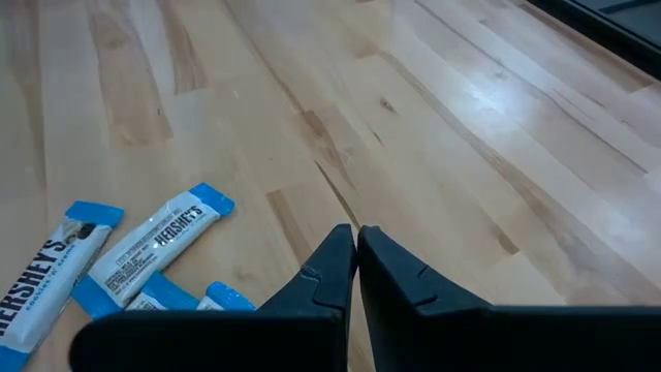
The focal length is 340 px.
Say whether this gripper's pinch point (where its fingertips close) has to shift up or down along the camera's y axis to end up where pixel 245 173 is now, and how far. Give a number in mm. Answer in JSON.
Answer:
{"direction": "up", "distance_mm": 29}

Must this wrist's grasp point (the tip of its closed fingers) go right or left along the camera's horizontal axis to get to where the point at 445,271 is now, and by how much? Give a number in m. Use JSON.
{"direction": "right", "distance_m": 0.063}

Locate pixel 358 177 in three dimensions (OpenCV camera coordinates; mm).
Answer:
(23, -7, 250)

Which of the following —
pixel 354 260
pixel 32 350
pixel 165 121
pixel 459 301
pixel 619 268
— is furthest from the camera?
pixel 165 121

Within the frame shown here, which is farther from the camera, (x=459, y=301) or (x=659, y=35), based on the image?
(x=659, y=35)

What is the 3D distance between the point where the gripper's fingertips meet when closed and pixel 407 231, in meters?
0.124

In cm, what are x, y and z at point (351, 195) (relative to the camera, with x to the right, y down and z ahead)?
(1.6, 0.6, 24.0)

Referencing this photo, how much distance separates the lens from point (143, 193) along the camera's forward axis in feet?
0.764

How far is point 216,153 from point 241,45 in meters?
0.145

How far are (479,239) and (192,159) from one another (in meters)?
0.214

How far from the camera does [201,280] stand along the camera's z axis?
19.9cm

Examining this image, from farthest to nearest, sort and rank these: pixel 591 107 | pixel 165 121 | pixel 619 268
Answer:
pixel 591 107 → pixel 165 121 → pixel 619 268

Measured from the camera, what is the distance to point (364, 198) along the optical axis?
23.9cm

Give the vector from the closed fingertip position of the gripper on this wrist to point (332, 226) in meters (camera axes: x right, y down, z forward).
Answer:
(-0.008, 0.008, 0.115)

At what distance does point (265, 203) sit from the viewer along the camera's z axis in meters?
0.233

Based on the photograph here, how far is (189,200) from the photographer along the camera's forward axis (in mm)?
225

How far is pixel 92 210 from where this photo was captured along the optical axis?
217 millimetres

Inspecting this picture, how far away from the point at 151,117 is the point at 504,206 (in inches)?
11.25

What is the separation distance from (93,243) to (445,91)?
1.000 ft

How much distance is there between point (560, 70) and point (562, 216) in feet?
0.626

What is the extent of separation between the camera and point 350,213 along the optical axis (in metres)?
0.231

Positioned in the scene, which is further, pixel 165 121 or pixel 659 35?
pixel 659 35

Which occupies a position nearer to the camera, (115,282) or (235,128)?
(115,282)

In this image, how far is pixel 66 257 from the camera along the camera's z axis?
7.75 inches

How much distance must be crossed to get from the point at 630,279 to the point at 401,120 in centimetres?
19.1

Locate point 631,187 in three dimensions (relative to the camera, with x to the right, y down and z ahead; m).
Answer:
(0.236, 0.000, 0.258)

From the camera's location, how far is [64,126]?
0.266m
